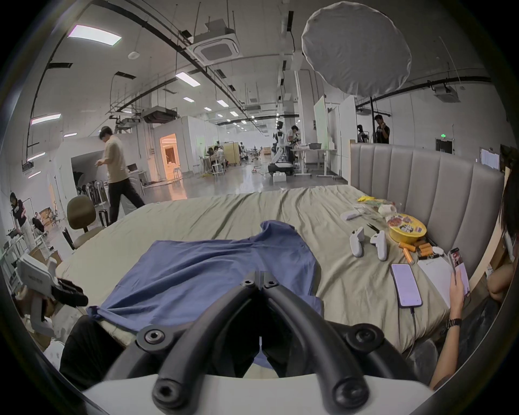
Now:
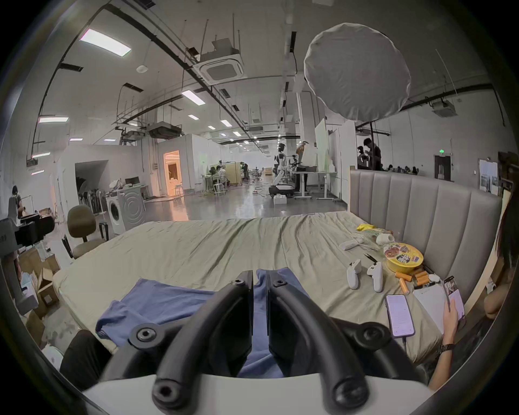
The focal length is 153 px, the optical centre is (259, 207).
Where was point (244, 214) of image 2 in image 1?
[244, 191]
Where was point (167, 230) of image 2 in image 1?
[166, 209]
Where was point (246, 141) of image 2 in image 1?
[243, 121]
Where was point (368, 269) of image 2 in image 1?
[371, 237]
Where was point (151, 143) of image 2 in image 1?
[147, 128]
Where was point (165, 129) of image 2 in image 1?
[160, 113]
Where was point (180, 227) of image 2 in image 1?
[179, 205]
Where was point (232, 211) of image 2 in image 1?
[231, 190]
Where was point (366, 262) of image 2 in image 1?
[369, 231]
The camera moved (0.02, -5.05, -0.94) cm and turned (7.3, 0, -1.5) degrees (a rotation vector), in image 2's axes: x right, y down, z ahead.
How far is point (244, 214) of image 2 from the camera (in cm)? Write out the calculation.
Match in image 1: (244, 191)
Lens distortion: small
Corrected for the turn = (244, 191) rotated by (-7.3, 0, 1.5) degrees = (244, 210)
Shift in y = 210 − 214 = -4 px, too small to triangulate
Depth by eye ≈ 321.2 cm
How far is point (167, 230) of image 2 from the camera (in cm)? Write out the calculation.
Match in image 1: (166, 209)
Lens distortion: too large to triangulate
Depth by eye ≈ 104.5 cm
